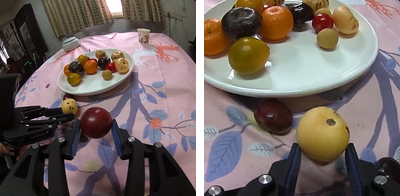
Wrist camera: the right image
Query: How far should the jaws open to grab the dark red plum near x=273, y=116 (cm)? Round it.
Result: 3 cm
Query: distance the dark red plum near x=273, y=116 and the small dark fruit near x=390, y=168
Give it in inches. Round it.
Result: 4 in
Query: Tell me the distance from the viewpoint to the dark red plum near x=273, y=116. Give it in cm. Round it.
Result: 13 cm
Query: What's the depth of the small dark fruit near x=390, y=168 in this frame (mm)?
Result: 122 mm
